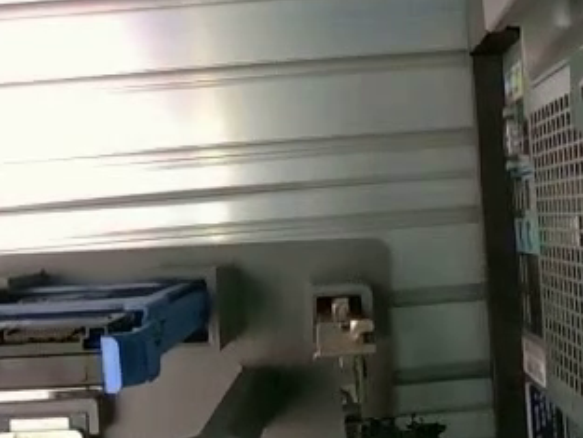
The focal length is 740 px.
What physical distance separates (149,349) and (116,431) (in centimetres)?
16.4

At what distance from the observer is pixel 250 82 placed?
1.227 ft

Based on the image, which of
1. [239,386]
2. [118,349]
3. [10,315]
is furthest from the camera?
[239,386]

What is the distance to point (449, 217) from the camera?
1.201 ft

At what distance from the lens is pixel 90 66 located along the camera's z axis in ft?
1.25

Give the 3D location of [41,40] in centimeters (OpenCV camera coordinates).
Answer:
(-12.5, -9.0, 38.3)

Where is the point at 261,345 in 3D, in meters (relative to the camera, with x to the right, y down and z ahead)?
(-0.014, 0.064, 0.370)

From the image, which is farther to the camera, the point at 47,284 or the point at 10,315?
the point at 47,284

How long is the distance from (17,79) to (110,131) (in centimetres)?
5.4

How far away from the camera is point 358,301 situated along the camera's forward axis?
32.6cm

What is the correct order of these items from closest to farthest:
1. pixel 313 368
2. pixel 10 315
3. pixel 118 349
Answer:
1. pixel 118 349
2. pixel 10 315
3. pixel 313 368

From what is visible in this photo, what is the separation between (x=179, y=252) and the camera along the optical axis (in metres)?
0.37

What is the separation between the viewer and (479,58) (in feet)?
1.15

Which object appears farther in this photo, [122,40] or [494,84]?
[122,40]

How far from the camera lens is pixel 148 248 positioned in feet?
1.23

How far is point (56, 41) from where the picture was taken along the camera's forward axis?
1.255 ft

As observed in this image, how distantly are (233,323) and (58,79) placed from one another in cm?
15.2

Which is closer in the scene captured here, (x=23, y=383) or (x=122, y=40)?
(x=23, y=383)

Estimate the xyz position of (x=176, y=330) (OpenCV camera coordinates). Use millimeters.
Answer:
(-43, 42, 280)

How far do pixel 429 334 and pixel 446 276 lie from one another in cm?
3.1

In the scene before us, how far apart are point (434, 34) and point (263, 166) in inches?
4.28

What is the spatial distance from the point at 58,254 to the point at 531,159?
0.773 feet

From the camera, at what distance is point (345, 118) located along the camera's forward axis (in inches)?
14.57
